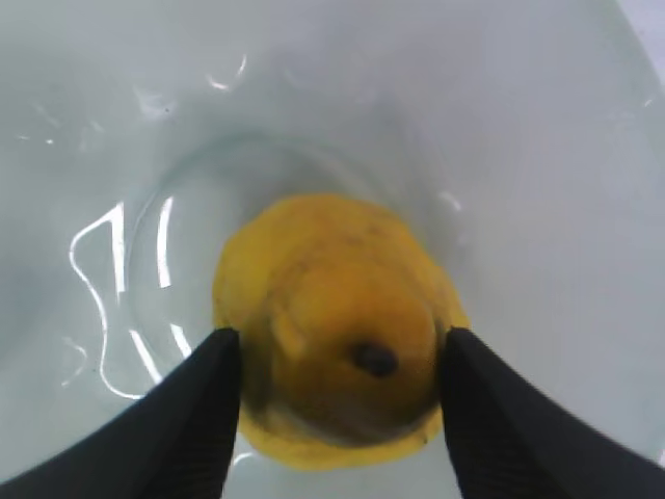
1. lateral offset of the pear at pixel (338, 337) from the gripper fingers?
Left by 1 mm.
2. For the pear at pixel (338, 337), give the up-or-down offset from the gripper's boresight in the wrist image.
Up by 17 mm.
3. Where along the depth axis is the pear at pixel (338, 337), counting from the camera?
Options: 190 mm | 352 mm | 102 mm | 653 mm
102 mm
